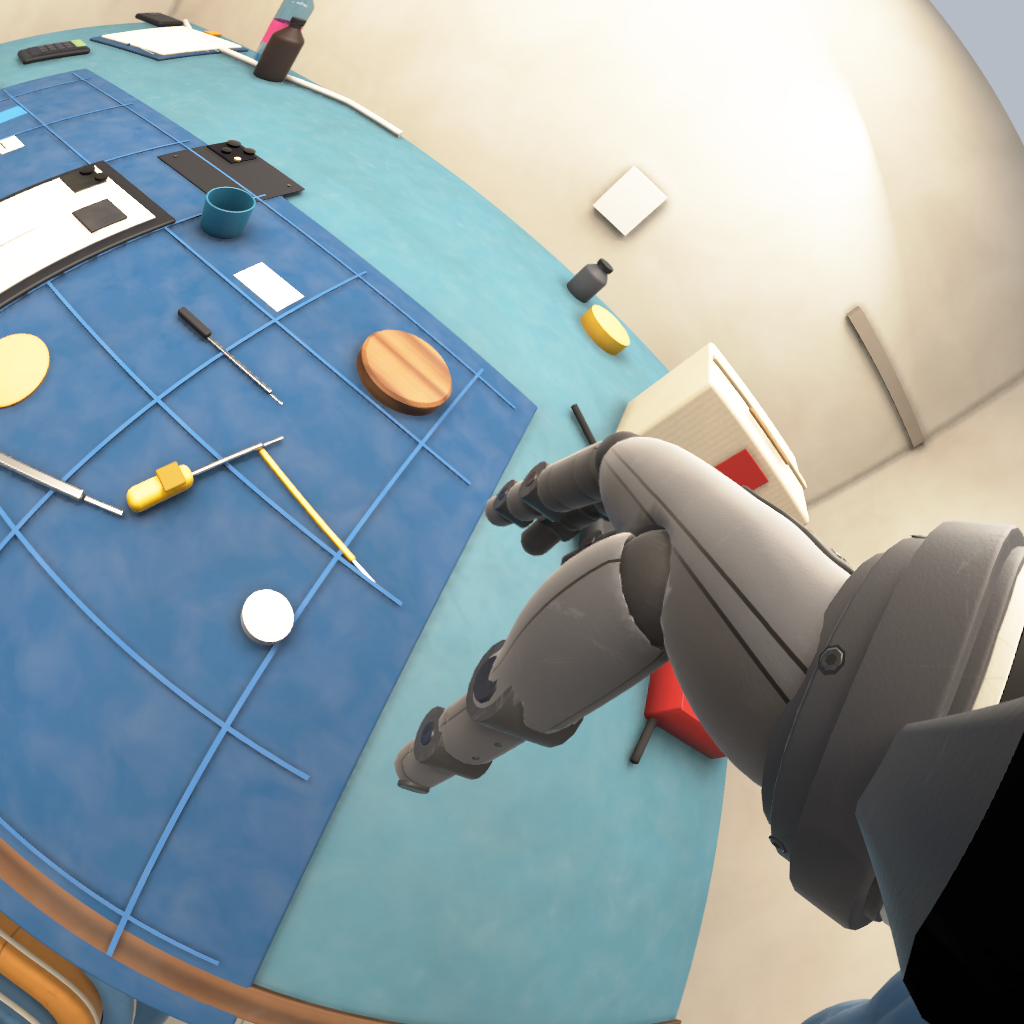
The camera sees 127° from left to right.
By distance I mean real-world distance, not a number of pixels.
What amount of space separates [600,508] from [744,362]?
1.637 m

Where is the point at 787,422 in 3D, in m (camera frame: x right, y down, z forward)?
(1.089, -0.354, 1.576)

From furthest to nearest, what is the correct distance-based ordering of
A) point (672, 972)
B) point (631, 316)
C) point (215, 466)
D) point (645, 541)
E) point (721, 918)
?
point (631, 316) > point (721, 918) > point (672, 972) > point (215, 466) > point (645, 541)

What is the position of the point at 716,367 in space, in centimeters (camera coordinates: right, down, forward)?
(32.4, -22.9, 65.7)

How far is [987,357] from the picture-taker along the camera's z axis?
102.2 cm

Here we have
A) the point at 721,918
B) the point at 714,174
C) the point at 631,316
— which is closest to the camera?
the point at 721,918

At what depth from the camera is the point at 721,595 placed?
6.5 cm

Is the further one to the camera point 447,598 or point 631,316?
point 631,316

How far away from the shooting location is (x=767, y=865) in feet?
3.026

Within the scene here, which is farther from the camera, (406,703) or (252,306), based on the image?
(252,306)

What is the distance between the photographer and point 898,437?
1407mm

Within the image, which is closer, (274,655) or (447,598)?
(274,655)

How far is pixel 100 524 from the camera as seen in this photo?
0.815ft

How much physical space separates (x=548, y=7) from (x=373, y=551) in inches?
66.89

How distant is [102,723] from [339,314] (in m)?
0.490

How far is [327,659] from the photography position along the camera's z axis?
32.8 cm

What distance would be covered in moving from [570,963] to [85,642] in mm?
518

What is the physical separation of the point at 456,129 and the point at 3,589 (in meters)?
1.729

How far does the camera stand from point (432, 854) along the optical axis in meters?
0.304

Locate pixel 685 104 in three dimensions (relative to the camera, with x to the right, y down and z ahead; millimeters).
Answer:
(536, -1258, 955)

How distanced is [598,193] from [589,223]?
4.50 inches

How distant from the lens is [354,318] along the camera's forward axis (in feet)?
1.677

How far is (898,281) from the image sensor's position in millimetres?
1050
